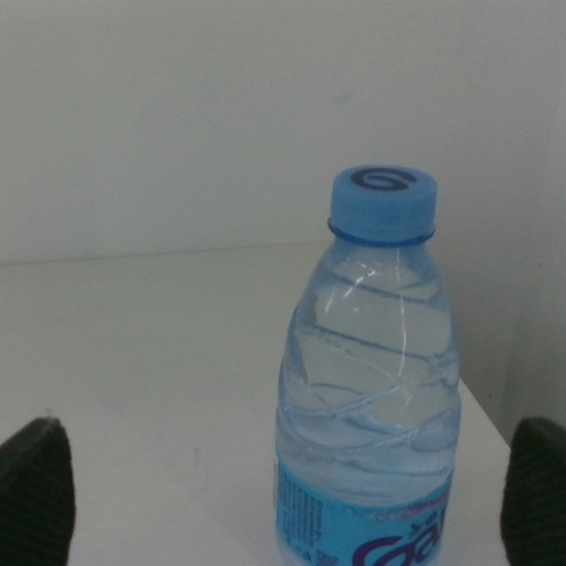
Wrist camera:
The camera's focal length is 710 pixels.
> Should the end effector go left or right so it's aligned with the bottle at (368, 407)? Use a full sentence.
With the gripper as reference, the bottle at (368, 407) sits to the right.
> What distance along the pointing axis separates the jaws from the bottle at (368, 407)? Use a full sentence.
Along the tool axis, the bottle at (368, 407) sits beyond the tool tip by 8.7 cm.
